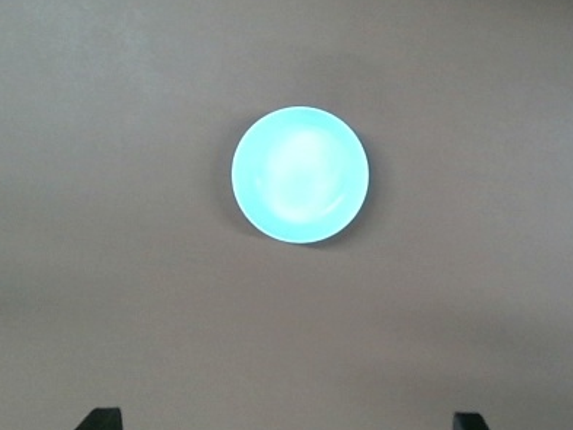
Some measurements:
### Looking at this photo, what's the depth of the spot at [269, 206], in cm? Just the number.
53.2

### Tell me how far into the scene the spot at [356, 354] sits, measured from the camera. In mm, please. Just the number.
550

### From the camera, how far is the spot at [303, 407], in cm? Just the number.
55.8

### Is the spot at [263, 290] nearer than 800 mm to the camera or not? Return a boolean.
true

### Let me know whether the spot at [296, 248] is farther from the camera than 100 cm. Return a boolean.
false

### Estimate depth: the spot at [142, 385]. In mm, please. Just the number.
569

